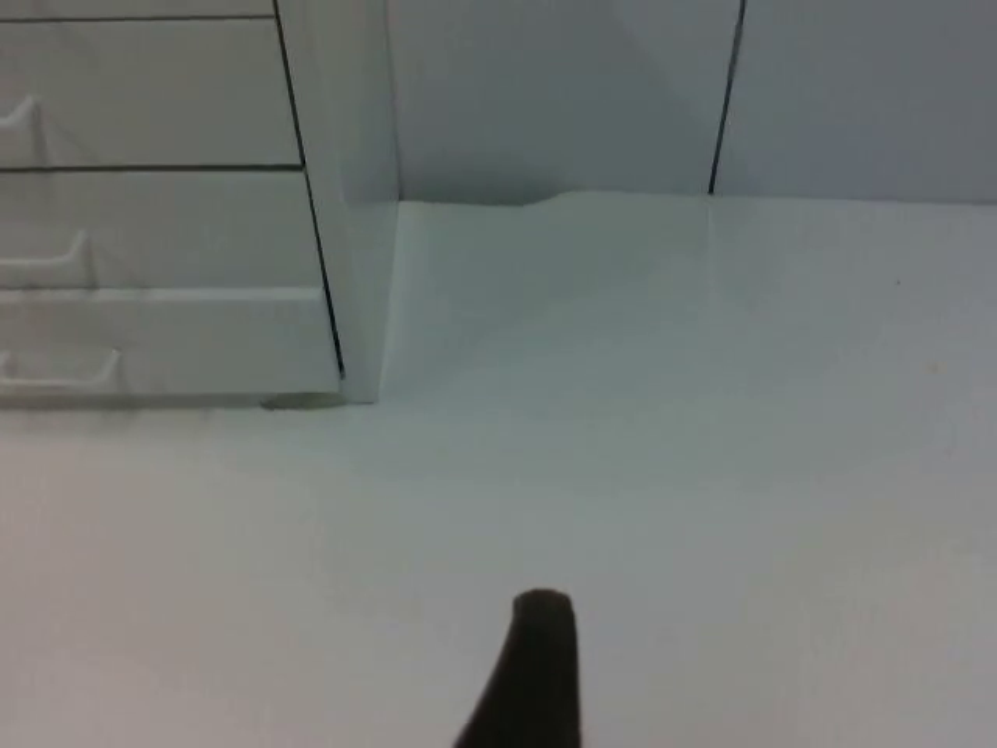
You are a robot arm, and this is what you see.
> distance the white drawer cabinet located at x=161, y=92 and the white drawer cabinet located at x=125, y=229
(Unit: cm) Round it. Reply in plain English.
I'd say 8 centimeters.
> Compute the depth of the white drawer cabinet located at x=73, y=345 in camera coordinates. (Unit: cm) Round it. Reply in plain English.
The camera is 55 centimeters from the white drawer cabinet located at x=73, y=345.
